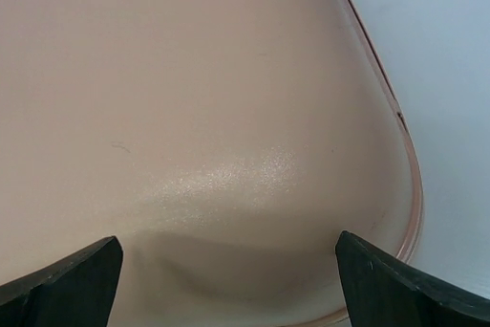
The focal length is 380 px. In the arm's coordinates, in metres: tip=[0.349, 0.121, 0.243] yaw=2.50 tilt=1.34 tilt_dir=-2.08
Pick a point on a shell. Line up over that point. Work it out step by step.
Shell: at (173, 105)
Spot straight below the gripper: (239, 256)
Error right in the picture ≈ -0.025 m
Error up in the picture ≈ 0.076 m
Picture right, in the arm's axes = (cos(yaw), sin(yaw)) = (cos(2.50), sin(2.50)) = (-0.801, 0.598)
Picture up, in the arm's axes = (-sin(yaw), cos(yaw)) = (-0.598, -0.801)
Move = error right × picture right + error up × picture up = -0.025 × (-0.801, 0.598) + 0.076 × (-0.598, -0.801) = (-0.025, -0.076) m
Target = tip + move = (0.349, 0.121) + (-0.025, -0.076) = (0.324, 0.045) m
Distance to move = √((-0.025)² + (-0.076)²) = 0.080 m
Lined up before moving (within 0.02 m)? 0.080 ≥ 0.02, so no
